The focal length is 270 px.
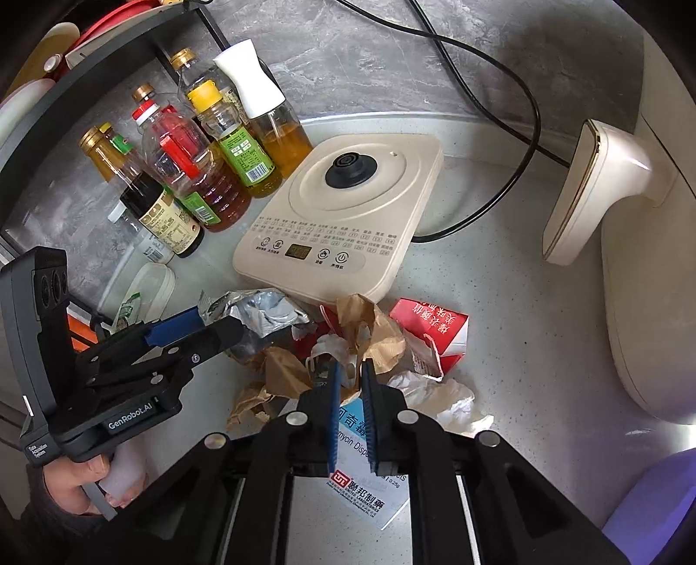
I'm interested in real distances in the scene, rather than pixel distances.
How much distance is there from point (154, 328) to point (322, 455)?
16.9cm

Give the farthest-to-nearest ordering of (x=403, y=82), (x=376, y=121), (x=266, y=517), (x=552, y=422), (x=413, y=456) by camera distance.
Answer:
1. (x=376, y=121)
2. (x=403, y=82)
3. (x=552, y=422)
4. (x=413, y=456)
5. (x=266, y=517)

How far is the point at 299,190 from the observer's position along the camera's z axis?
0.902 ft

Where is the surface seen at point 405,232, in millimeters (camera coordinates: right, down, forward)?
(45, -51, 200)

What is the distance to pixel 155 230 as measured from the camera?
0.953 feet

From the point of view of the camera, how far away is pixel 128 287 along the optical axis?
34.8 cm

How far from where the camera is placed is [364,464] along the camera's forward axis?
0.136 metres

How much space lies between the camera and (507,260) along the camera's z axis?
0.189 m

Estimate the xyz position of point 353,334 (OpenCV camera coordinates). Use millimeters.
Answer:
(3, 21, 155)

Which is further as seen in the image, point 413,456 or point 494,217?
point 494,217

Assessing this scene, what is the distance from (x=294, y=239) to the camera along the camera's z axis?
239 millimetres

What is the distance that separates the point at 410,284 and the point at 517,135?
0.197 metres

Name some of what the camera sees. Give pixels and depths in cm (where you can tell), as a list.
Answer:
- red carton (435, 330)
- blue-white medicine box (370, 478)
- silver foil snack bag (261, 311): 18.7 cm
- cream air fryer (653, 217)
- purple bin (653, 513)

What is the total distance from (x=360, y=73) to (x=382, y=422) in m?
0.333

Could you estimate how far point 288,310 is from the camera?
0.197m

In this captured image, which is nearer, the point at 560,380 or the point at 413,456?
the point at 413,456

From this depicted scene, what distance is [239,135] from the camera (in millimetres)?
265

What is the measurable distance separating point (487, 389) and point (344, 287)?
0.124 m
